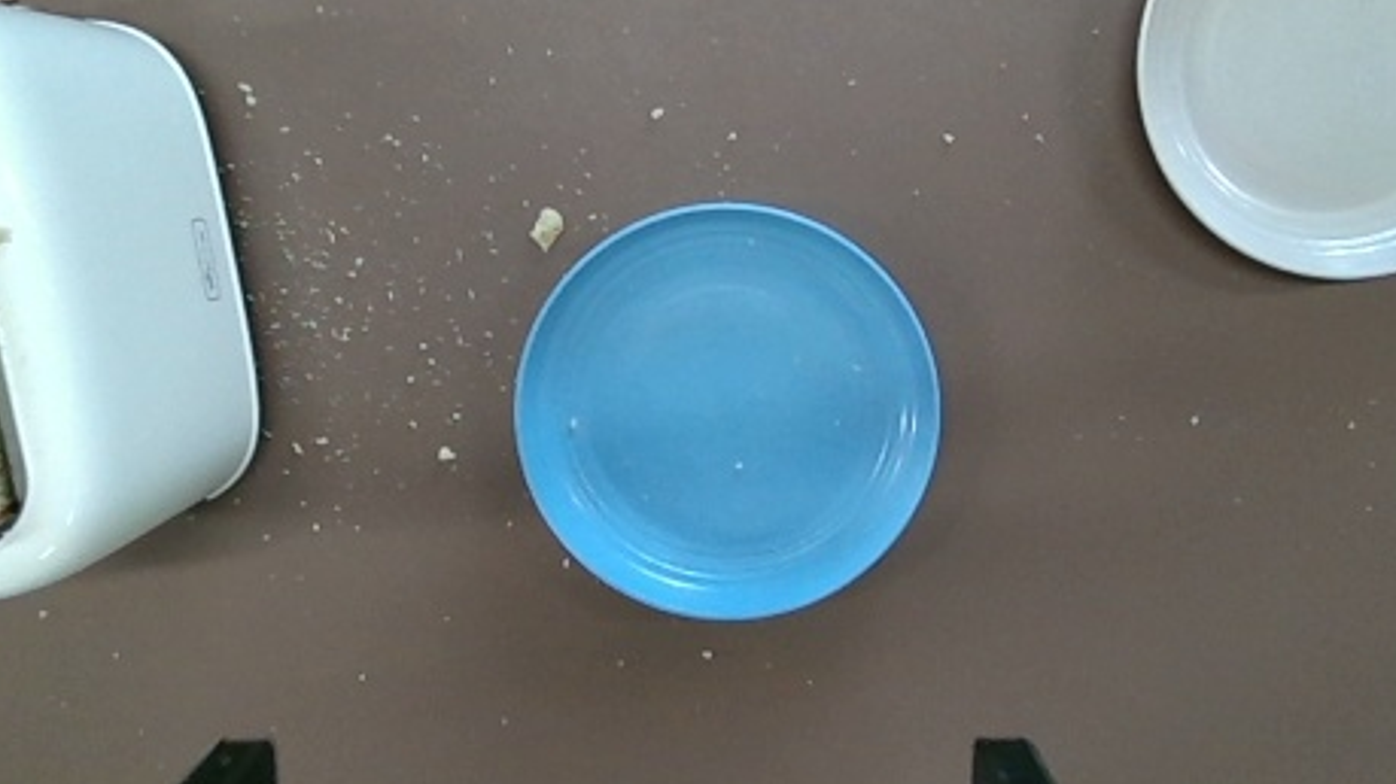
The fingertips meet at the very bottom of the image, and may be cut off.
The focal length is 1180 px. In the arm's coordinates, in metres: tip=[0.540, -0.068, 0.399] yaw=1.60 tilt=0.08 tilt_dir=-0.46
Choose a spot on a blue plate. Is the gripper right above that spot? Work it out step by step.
Blue plate: at (731, 369)
Spot straight below the gripper: (714, 316)
Gap right in the picture ≈ 0.007 m
Gap up in the picture ≈ -0.026 m
Picture right, in the arm's axes = (cos(yaw), sin(yaw)) = (cos(1.60), sin(1.60)) = (-0.029, 1.000)
Picture up, in the arm's axes = (-sin(yaw), cos(yaw)) = (-1.000, -0.029)
Move = gap right * picture right + gap up * picture up = 0.007 * (-0.029, 1.000) + (-0.026) * (-1.000, -0.029) = (0.026, 0.008) m
Target = tip + move = (0.540, -0.068) + (0.026, 0.008) = (0.566, -0.060) m
Length of the move = sqrt(0.026^2 + 0.008^2) = 0.027 m
Lined up (within 0.02 m)? 0.027 >= 0.02, so no
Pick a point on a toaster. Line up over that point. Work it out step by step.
Toaster: at (56, 132)
Spot straight below the gripper: (714, 316)
Gap right in the picture ≈ -0.234 m
Gap up in the picture ≈ 0.091 m
Picture right, in the arm's axes = (cos(yaw), sin(yaw)) = (cos(1.60), sin(1.60)) = (-0.029, 1.000)
Picture up, in the arm's axes = (-sin(yaw), cos(yaw)) = (-1.000, -0.029)
Move = gap right * picture right + gap up * picture up = -0.234 * (-0.029, 1.000) + 0.091 * (-1.000, -0.029) = (-0.084, -0.237) m
Target = tip + move = (0.540, -0.068) + (-0.084, -0.237) = (0.456, -0.305) m
Length of the move = sqrt((-0.084)^2 + (-0.237)^2) = 0.251 m
Lined up before moving (within 0.02 m)? 0.251 >= 0.02, so no
